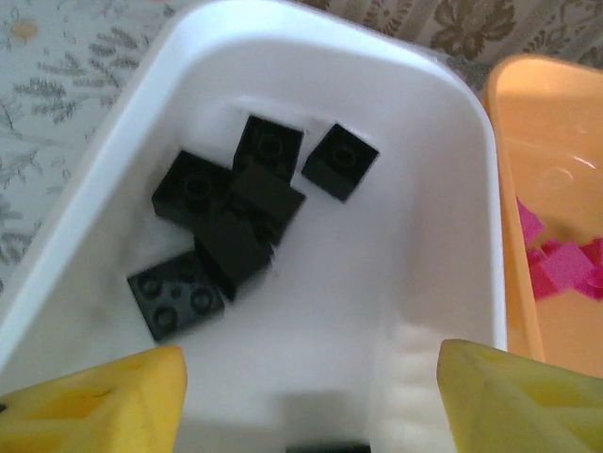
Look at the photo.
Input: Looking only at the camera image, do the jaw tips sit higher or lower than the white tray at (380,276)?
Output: lower
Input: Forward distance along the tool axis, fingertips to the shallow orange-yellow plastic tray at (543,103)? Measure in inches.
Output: 7.2 inches
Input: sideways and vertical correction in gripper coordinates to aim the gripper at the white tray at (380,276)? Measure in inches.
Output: 1.6 inches right, then 1.6 inches down
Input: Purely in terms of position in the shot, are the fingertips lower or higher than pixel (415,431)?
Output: higher
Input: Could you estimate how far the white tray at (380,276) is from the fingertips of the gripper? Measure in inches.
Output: 4.6 inches
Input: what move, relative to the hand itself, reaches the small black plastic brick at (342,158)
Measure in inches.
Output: 0.7 inches right, then 0.7 inches up, then 5.2 inches forward
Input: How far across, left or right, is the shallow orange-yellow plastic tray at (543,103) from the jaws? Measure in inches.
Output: 6.1 inches right
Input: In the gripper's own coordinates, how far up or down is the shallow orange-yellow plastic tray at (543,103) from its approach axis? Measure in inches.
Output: 1.6 inches up
